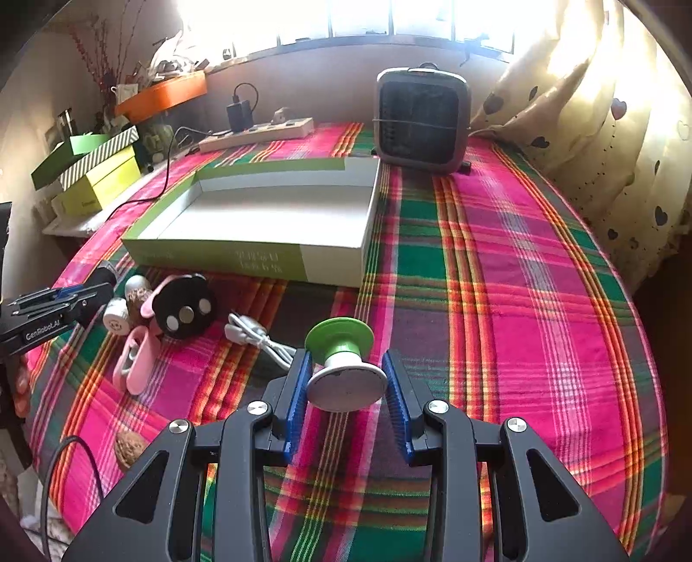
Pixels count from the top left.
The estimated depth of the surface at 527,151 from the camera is 40 cm.
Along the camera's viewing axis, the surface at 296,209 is 25 cm out.
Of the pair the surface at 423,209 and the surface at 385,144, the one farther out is the surface at 385,144.
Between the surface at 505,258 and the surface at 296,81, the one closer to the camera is the surface at 505,258.
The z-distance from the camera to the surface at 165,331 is 15 cm.
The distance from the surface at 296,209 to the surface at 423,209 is 13 cm.
